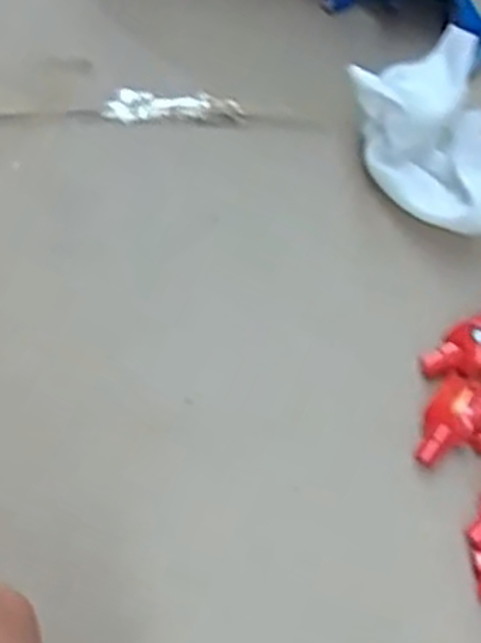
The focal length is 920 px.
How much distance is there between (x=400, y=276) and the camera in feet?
0.948

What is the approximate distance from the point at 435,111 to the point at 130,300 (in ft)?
0.371

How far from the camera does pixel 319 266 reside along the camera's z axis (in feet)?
0.957

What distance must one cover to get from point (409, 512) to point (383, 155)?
4.77 inches

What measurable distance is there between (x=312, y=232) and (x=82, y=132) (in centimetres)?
9.0

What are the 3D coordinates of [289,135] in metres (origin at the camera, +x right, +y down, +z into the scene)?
(0.017, -0.065, 0.324)

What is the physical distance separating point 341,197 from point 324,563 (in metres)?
0.126

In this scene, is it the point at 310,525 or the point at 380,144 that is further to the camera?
the point at 380,144

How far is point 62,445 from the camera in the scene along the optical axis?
25.5 centimetres

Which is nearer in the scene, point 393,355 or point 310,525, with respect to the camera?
point 310,525

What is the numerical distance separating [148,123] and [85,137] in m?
0.023

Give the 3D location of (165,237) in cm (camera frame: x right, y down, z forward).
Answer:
(-2.5, -2.8, 30.3)

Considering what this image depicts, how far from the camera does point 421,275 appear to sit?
289 millimetres

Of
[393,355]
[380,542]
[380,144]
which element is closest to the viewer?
[380,542]

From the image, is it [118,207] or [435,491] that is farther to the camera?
[118,207]

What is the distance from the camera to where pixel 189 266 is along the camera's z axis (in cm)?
29.6

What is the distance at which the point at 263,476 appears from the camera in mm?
250

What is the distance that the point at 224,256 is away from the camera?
0.297 metres

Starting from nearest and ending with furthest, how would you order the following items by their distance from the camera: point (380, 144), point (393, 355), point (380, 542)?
point (380, 542) → point (393, 355) → point (380, 144)

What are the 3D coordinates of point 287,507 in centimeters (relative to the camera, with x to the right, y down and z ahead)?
(1.3, 5.0, 24.5)

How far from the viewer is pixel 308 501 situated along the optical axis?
246 mm

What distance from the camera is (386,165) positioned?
303 millimetres

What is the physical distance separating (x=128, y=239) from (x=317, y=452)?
3.87 inches
